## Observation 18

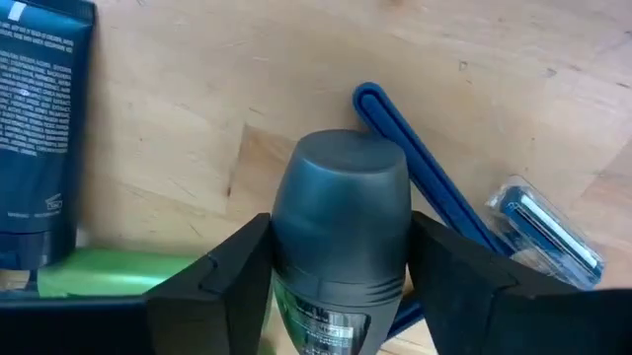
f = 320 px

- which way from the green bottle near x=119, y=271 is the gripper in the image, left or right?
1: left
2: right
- 2
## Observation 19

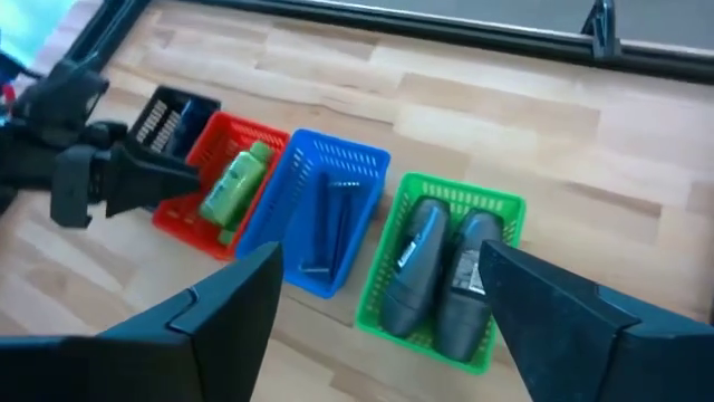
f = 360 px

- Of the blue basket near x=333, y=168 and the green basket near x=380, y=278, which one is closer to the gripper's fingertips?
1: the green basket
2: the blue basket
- 1
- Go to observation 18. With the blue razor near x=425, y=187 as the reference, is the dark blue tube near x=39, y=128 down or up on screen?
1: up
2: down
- 1
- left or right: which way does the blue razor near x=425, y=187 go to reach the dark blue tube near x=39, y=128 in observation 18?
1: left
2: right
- 1
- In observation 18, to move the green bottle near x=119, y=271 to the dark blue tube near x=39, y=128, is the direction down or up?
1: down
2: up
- 2
